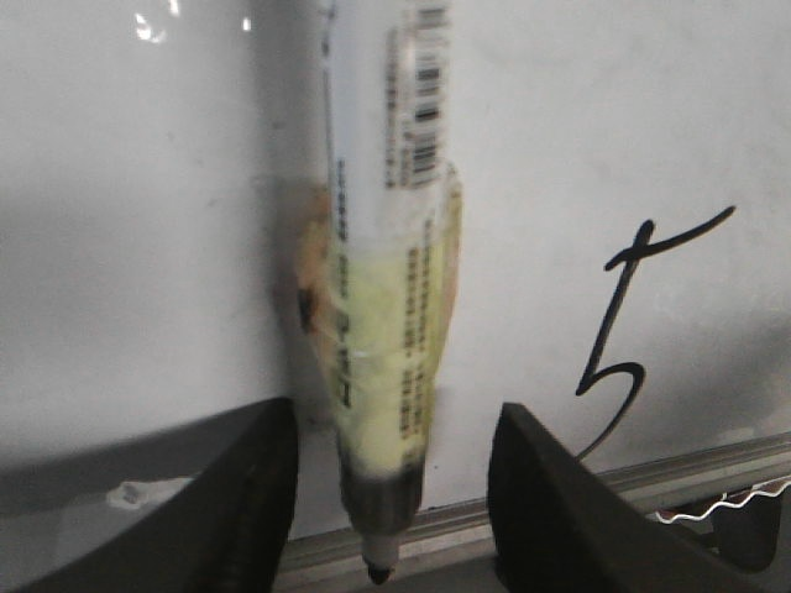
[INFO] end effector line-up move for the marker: 0.2 cm to the left; 4.5 cm up.
